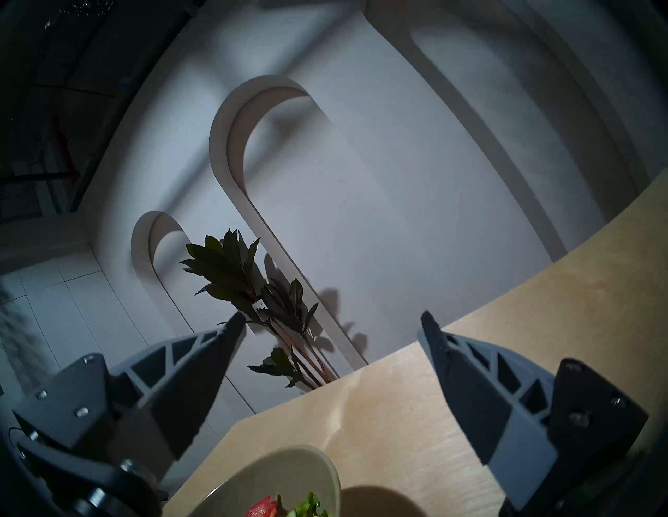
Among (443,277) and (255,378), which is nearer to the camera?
(443,277)

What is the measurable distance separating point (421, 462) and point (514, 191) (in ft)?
5.019

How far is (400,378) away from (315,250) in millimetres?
1356

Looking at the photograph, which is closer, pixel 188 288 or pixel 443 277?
pixel 443 277

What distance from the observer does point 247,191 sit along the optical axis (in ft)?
5.892

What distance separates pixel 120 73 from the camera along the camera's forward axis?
2.035 metres

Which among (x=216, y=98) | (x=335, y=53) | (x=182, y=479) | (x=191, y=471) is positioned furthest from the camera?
(x=191, y=471)

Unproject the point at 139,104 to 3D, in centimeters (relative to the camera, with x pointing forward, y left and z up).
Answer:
(171.6, 152.2, 122.6)

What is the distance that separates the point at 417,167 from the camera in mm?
1275

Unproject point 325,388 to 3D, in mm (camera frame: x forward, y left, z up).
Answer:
(557, 11, -296)

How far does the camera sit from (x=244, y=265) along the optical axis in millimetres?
1539

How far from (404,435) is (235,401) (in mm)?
2360

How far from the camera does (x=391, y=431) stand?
1.016 ft

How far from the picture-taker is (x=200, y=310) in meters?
2.155

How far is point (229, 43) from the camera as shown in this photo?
142.3cm

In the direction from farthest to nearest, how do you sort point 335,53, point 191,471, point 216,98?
1. point 191,471
2. point 216,98
3. point 335,53

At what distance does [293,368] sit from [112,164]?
2.293m

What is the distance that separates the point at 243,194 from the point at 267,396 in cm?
165.5

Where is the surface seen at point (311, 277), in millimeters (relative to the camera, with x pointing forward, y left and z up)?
(1776, 135, -143)

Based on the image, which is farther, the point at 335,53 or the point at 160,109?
the point at 160,109

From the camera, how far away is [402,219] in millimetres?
1499

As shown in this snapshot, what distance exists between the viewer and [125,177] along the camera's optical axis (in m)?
1.894

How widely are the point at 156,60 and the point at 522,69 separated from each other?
260.8cm
